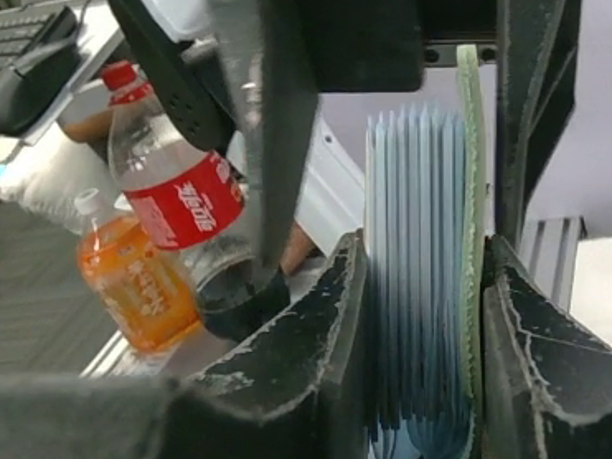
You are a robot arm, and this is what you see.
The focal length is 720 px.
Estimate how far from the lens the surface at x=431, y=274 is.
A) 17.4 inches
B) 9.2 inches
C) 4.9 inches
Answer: C)
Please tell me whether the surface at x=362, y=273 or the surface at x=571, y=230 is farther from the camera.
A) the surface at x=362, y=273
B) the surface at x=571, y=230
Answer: B)
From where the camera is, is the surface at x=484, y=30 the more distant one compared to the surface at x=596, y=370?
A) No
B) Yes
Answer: B)
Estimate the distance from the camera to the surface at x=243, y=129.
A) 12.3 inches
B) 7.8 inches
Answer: B)
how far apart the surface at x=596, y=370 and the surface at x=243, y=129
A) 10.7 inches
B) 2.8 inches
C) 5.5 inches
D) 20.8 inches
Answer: C)
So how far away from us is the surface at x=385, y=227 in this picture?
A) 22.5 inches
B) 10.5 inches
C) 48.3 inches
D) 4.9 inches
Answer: D)
